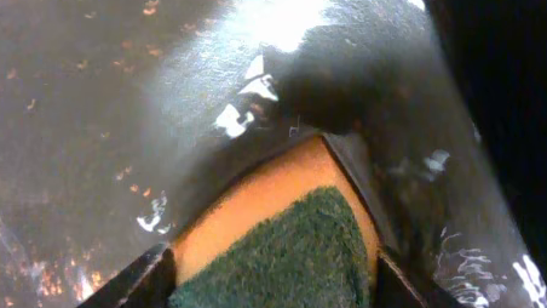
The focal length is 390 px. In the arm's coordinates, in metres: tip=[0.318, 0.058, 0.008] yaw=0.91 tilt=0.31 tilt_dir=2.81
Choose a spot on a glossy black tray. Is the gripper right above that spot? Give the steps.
Glossy black tray: at (130, 49)
Spot straight below the gripper: (270, 265)
Gap right in the picture ≈ -0.041 m
Gap up in the picture ≈ 0.052 m
Picture right, in the arm's axes = (cos(yaw), sin(yaw)) = (cos(0.91), sin(0.91)) = (0.614, 0.790)
Picture up, in the arm's axes = (-sin(yaw), cos(yaw)) = (-0.790, 0.614)
Move = gap right × picture right + gap up × picture up = -0.041 × (0.614, 0.790) + 0.052 × (-0.790, 0.614) = (-0.066, 0.000) m
Goal = tip + move = (0.318, 0.058) + (-0.066, 0.000) = (0.252, 0.058) m
Distance to move = √((-0.066)² + 0.000²) = 0.066 m
Lined up (within 0.02 m)? 0.066 ≥ 0.02, so no
